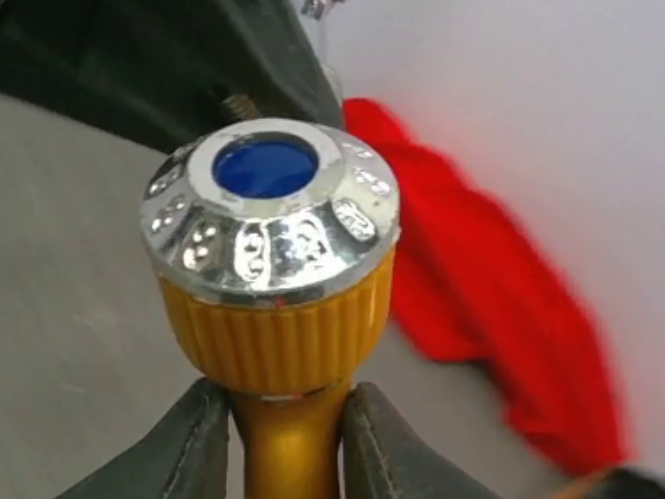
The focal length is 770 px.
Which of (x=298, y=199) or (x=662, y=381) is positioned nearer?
(x=298, y=199)

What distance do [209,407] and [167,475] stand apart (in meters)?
0.03

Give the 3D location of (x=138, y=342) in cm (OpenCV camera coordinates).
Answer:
(-13.0, 6.3, 50.6)

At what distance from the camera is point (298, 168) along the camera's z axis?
0.380 ft

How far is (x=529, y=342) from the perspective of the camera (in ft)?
2.09

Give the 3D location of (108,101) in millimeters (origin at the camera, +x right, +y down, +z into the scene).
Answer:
(-52, -34, 179)

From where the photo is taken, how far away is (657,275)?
25.62 inches

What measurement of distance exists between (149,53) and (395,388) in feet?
1.46

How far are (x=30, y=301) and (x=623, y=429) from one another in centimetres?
47.2

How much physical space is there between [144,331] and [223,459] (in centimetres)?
40.6

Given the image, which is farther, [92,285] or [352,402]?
[92,285]

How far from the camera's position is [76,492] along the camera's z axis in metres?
0.09

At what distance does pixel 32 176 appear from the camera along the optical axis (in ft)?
1.87

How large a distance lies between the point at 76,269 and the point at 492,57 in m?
0.43

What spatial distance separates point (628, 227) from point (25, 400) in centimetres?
49.8

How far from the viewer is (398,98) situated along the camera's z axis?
81.7 centimetres

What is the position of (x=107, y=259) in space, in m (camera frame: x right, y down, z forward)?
(-0.162, 0.007, 0.545)

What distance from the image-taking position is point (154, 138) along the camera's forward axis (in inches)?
7.50

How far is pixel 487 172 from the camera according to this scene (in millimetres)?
751

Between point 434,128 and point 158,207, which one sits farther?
point 434,128

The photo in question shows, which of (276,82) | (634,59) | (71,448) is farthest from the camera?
(634,59)

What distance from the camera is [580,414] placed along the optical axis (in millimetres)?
625

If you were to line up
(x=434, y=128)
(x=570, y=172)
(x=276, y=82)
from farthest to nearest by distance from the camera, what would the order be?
(x=434, y=128)
(x=570, y=172)
(x=276, y=82)
